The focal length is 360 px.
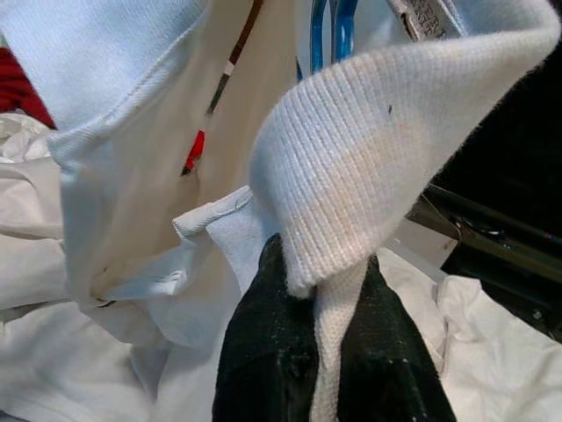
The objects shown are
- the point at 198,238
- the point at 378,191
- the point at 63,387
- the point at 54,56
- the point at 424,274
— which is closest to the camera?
the point at 378,191

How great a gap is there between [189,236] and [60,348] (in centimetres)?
22.5

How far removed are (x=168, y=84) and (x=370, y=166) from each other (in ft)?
0.290

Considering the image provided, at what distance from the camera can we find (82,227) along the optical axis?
0.140 metres

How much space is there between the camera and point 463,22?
0.066 metres

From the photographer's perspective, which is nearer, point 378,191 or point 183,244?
point 378,191

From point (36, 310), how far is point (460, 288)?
627 mm

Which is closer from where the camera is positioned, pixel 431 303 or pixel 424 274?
pixel 431 303

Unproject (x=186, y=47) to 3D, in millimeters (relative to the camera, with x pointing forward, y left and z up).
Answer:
(116, 30, 52)

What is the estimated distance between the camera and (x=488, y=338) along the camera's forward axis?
0.549 m

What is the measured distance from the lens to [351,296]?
0.062 metres

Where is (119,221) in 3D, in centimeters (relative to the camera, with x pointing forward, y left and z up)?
(15.2, 6.8, -0.6)

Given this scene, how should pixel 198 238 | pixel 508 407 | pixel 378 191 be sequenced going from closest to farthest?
pixel 378 191 < pixel 198 238 < pixel 508 407

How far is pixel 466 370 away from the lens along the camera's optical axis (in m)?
0.389

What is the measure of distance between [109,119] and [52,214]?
0.836 ft

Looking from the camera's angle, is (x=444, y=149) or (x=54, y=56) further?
(x=54, y=56)

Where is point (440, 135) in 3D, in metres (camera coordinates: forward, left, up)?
(0.060, -0.028, 0.012)

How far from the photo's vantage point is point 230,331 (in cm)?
6.4

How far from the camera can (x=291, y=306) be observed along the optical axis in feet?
0.203

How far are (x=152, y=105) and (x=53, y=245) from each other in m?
0.244

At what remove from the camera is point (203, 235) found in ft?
0.455

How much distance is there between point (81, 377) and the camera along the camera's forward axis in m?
0.273
